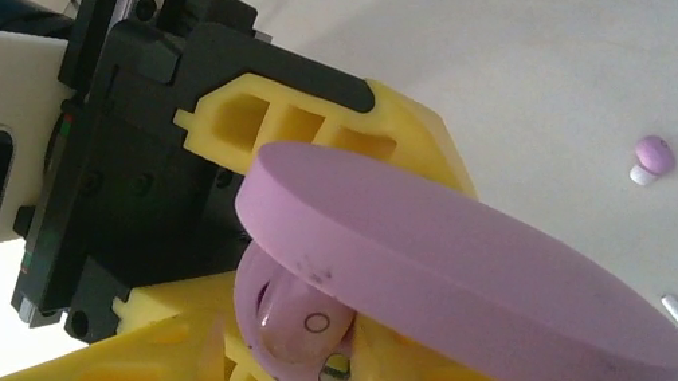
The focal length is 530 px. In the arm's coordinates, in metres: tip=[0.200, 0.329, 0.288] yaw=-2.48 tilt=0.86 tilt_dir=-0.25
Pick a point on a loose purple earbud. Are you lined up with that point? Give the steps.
Loose purple earbud: pixel (653, 154)
Going straight down, the gripper lands at: (289, 333)
Offset right in the image ≈ 0.057 m
Offset up in the image ≈ 0.063 m
Image right, in the arm's axes = (cos(yaw), sin(yaw)) = (cos(-2.48), sin(-2.48)) = (-0.789, -0.614)
Image up, in the arm's axes = (-sin(yaw), cos(yaw)) = (0.614, -0.789)
Move = offset right × image right + offset up × image up = 0.057 × (-0.789, -0.614) + 0.063 × (0.614, -0.789) = (-0.006, -0.085) m
Goal = tip + move = (0.200, 0.329) + (-0.006, -0.085) = (0.194, 0.244) m
Distance to move = √((-0.006)² + (-0.085)²) = 0.085 m
Lined up (within 0.02 m)? 0.085 ≥ 0.02, so no
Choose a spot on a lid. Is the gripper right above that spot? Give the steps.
Lid: pixel (459, 279)
Going straight down, the gripper lands at: (289, 333)
Offset right in the image ≈ 0.039 m
Offset up in the image ≈ 0.013 m
Image right, in the arm's axes = (cos(yaw), sin(yaw)) = (cos(-2.48), sin(-2.48)) = (-0.789, -0.614)
Image up, in the arm's axes = (-sin(yaw), cos(yaw)) = (0.614, -0.789)
Move = offset right × image right + offset up × image up = 0.039 × (-0.789, -0.614) + 0.013 × (0.614, -0.789) = (-0.023, -0.034) m
Goal = tip + move = (0.200, 0.329) + (-0.023, -0.034) = (0.177, 0.295) m
Distance to move = √((-0.023)² + (-0.034)²) = 0.041 m
Lined up (within 0.02 m)? 0.041 ≥ 0.02, so no
